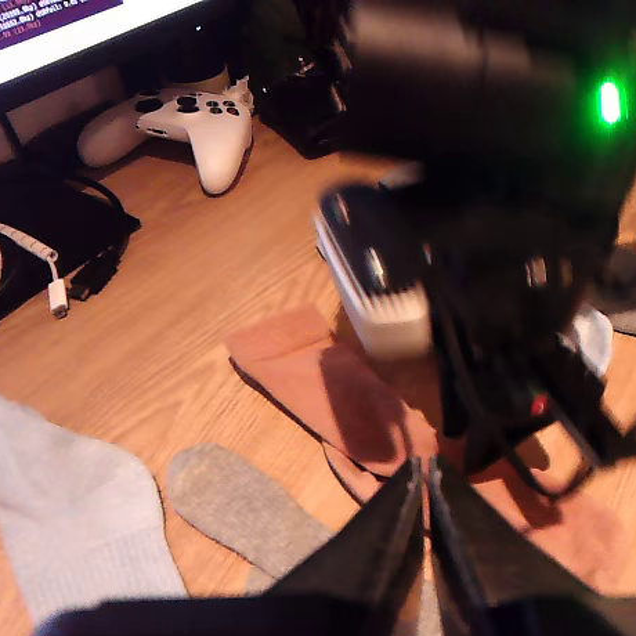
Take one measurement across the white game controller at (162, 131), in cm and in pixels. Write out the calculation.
True size ≈ 13.5 cm
Edges: (98, 116), (244, 150)
Apparent size = √((244 − 98)² + (150 − 116)²) = 150 px
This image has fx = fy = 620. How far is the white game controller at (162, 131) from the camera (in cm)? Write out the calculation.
Depth = focal length × true size / apparent size = 620 × 13.5 / 150 = 55.8 cm
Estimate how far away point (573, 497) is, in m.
0.333
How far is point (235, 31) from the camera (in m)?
0.613
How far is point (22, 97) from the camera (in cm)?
43.1
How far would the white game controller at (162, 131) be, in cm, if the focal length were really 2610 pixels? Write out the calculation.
Depth = focal length × true size / apparent size = 2610 × 13.5 / 150 = 234.9 cm
